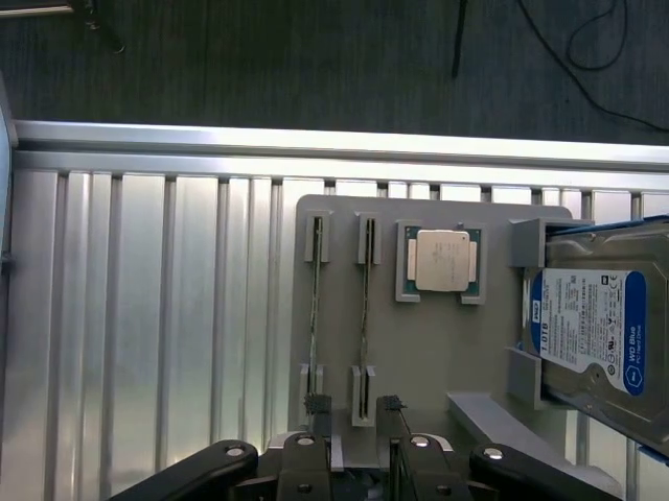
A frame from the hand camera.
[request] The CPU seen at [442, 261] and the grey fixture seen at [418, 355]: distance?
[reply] 0.071 metres
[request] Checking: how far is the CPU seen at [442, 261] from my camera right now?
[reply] 0.290 metres
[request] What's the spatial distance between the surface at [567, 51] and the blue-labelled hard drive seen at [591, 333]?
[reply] 1.296 metres
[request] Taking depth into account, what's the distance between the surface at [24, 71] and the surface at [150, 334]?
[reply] 1.225 metres
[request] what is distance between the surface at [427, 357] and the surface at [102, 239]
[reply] 0.257 metres
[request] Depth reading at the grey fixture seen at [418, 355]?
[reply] 0.300 metres
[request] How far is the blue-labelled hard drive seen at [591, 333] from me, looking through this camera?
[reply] 0.222 metres
